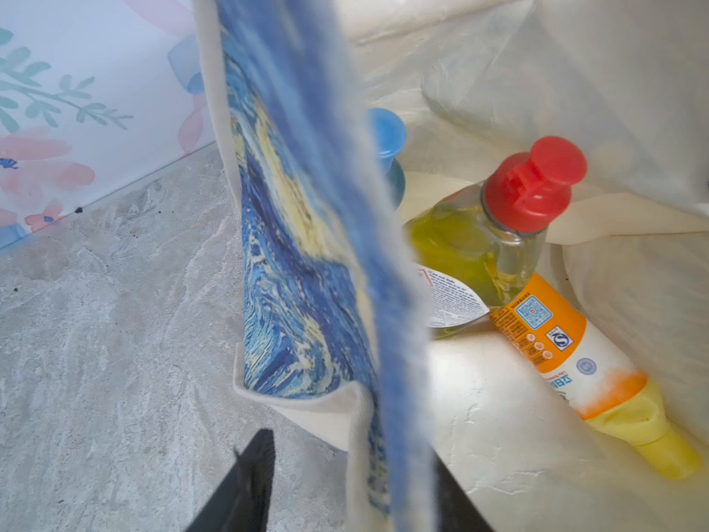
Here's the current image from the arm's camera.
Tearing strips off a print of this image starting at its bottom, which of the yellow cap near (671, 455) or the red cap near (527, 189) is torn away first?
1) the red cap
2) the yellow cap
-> 2)
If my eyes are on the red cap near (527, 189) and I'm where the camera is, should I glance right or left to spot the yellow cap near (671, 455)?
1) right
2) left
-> 1)
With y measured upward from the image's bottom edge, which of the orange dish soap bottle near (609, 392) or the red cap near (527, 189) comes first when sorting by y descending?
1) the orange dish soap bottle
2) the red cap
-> 2)
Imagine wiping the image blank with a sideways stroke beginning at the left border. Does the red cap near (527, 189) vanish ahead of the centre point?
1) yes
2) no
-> 2)
